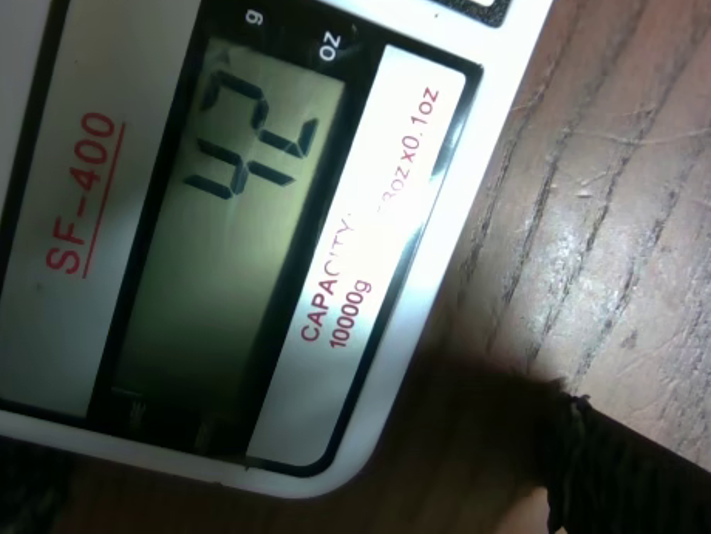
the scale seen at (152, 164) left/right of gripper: left
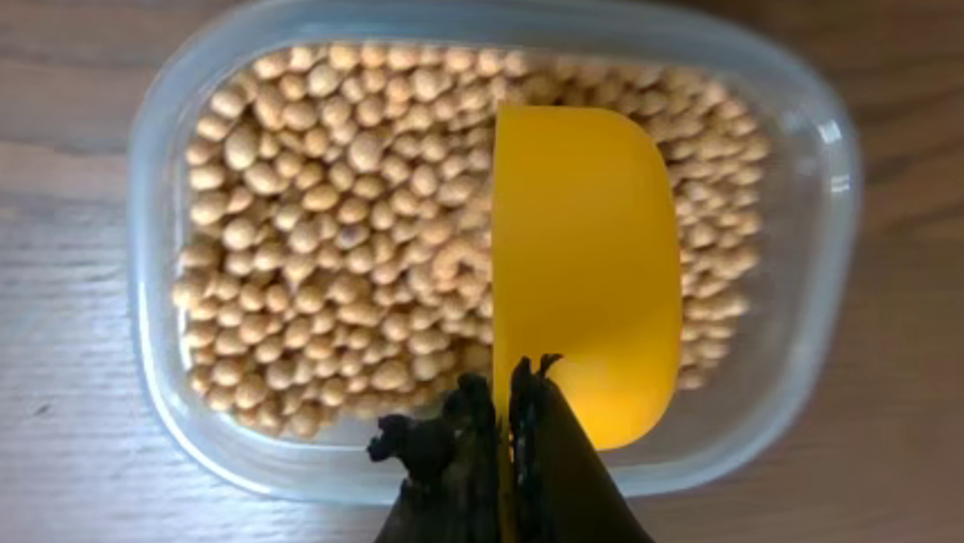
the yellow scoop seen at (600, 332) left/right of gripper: right
